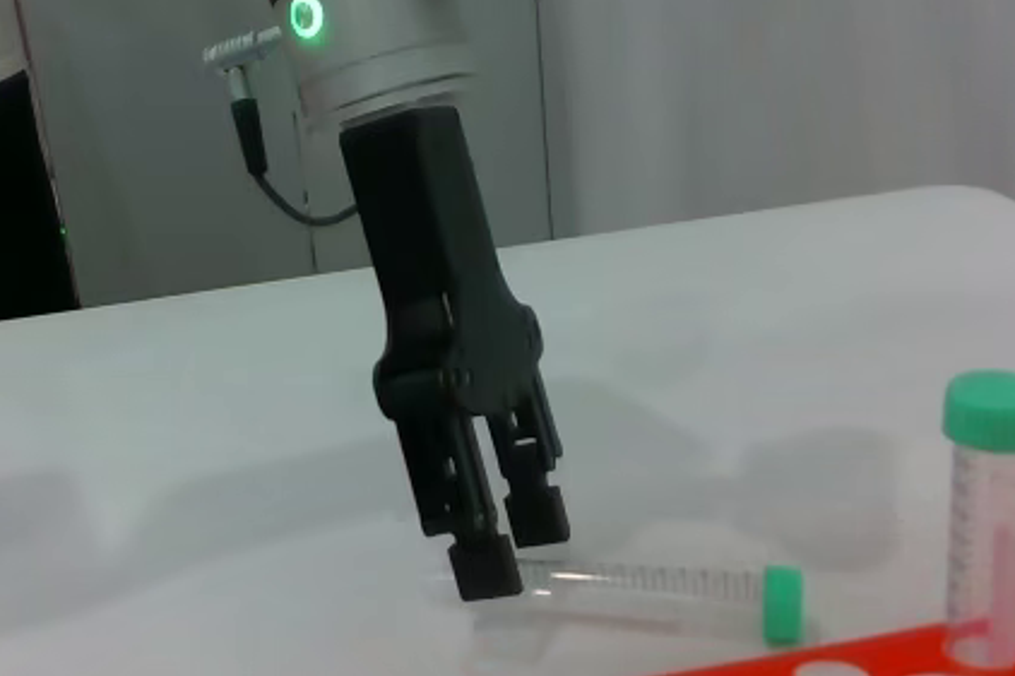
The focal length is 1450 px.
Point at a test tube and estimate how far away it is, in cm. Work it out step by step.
Pixel: (999, 412)
Edges: (970, 664), (1002, 374)
Size in pixels = sqrt((1002 - 970)**2 + (664 - 374)**2) = 292 px
Physical size ~ 7.0 cm
Depth = focal length * physical size / size in pixels = 1450 * 7.0 / 292 = 34.8 cm
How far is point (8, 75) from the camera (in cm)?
138.3
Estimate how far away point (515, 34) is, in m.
1.993
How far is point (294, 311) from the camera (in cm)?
75.7
